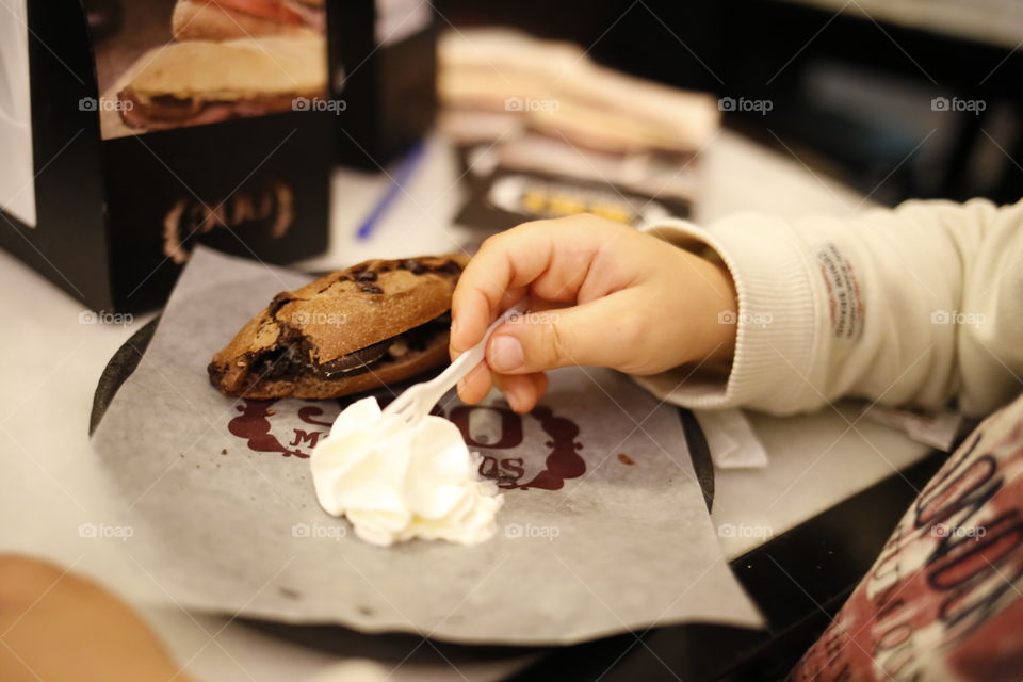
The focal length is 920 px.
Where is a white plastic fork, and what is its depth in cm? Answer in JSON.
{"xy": [448, 377], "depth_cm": 28.9}
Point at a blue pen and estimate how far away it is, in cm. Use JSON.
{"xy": [392, 191], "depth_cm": 45.1}
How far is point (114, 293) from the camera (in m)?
0.32
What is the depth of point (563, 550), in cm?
25.5
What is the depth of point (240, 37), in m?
0.33
